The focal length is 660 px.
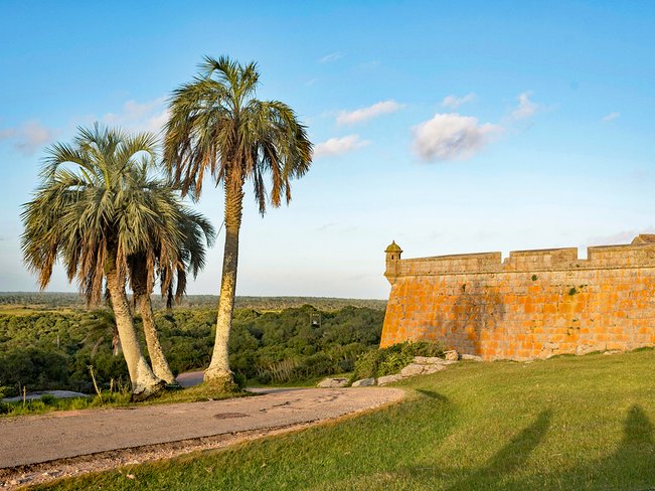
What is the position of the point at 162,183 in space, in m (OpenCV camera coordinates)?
(-4.22, -1.58, 17.02)

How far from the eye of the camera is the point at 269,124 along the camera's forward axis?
17.0 metres

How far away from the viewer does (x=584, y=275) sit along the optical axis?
917 inches

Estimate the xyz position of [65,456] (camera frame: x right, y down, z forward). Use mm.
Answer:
(-3621, 2918, 9206)

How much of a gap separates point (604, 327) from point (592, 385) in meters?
8.51

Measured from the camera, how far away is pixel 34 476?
8409mm

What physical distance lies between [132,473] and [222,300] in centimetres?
806

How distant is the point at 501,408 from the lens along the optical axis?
13357 mm

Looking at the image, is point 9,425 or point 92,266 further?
point 92,266

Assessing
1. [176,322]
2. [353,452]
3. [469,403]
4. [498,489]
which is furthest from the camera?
[176,322]

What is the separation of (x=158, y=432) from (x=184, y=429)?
48 cm

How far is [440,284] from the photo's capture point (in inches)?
1070

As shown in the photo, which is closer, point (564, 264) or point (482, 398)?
point (482, 398)

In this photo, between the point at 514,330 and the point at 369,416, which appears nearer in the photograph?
the point at 369,416

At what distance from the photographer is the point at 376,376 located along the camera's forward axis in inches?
888

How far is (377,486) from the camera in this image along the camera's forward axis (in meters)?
8.63

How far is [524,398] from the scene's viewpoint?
45.8ft

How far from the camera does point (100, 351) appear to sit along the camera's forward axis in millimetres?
39385

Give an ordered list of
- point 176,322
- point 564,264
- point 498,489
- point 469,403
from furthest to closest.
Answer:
point 176,322 > point 564,264 > point 469,403 > point 498,489

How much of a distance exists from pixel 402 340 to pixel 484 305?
13.3 ft

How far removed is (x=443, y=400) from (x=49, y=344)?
3561 centimetres

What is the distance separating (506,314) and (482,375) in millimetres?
7157

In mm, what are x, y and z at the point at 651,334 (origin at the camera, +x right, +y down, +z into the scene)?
(10454, 2873, 21445)
